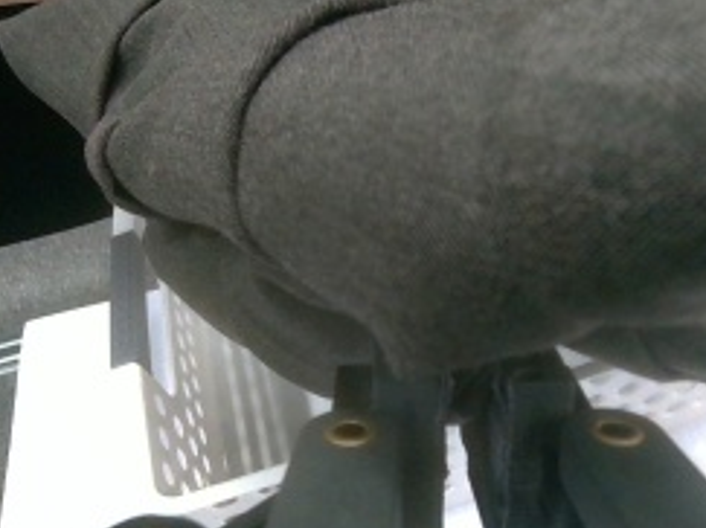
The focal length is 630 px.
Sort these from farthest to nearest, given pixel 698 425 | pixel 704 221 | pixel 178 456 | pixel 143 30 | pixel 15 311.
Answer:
pixel 15 311 > pixel 698 425 > pixel 178 456 > pixel 143 30 > pixel 704 221

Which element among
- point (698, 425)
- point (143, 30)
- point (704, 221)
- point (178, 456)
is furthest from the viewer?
point (698, 425)

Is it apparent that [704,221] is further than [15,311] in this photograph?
No

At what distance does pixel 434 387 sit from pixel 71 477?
26.7 centimetres

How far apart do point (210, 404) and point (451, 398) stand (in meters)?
0.229

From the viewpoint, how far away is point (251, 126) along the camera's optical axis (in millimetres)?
75

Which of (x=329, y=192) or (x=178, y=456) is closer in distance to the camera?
(x=329, y=192)

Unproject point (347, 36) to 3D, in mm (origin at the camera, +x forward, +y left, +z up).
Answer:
(72, 1, 25)

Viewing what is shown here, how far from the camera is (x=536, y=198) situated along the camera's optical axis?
0.057 m

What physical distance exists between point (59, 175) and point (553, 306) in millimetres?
1310

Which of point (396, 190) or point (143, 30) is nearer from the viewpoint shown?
point (396, 190)

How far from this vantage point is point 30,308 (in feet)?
4.413

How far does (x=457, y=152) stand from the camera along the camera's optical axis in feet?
0.199

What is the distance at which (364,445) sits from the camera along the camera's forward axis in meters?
0.071

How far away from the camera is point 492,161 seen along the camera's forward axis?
59mm

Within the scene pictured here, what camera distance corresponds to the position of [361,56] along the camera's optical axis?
0.229ft

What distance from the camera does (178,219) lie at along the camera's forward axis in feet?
0.314

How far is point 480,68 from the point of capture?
6.2cm

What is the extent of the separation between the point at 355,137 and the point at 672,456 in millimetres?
49

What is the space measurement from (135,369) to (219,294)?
0.432 feet

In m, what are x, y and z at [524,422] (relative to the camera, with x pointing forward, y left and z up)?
(0.077, -0.021, -0.020)

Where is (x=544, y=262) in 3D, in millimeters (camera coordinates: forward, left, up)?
(59, -18, 0)

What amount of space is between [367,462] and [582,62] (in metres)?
0.046
